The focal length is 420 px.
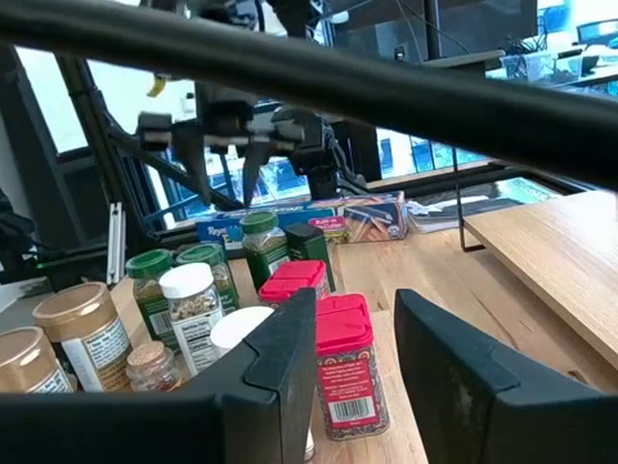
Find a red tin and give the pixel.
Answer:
(343, 351)

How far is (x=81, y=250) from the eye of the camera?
0.846 m

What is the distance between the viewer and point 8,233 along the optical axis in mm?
782

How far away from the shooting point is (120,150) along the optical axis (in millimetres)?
751

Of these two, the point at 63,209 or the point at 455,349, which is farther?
the point at 63,209

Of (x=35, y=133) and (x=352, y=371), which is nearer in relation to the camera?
(x=352, y=371)

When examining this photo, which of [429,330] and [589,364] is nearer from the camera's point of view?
[429,330]

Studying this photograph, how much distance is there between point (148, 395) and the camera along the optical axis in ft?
0.119

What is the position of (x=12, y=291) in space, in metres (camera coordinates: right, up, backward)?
(-2.093, -0.424, -2.968)

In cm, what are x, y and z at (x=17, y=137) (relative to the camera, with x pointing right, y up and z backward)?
(-159.5, 51.7, -230.8)

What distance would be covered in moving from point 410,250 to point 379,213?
73 mm

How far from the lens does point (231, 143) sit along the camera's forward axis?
47.3 cm

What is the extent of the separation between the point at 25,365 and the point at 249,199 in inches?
10.53

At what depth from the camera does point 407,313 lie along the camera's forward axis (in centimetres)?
9.1

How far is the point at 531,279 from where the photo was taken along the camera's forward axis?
1.187 feet

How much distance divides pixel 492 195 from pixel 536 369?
0.676 metres

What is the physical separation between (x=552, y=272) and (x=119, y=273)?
63.3 cm

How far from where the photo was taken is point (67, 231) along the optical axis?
2.515m
